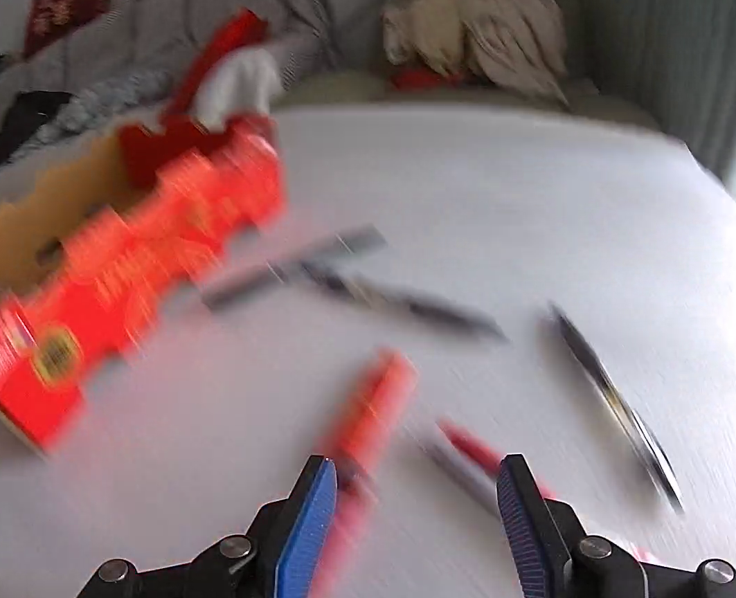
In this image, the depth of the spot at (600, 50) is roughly 119.1 centimetres.
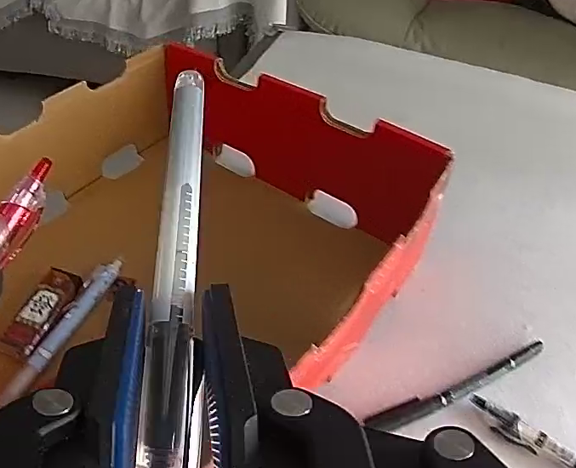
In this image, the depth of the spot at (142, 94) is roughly 39.1 centimetres.
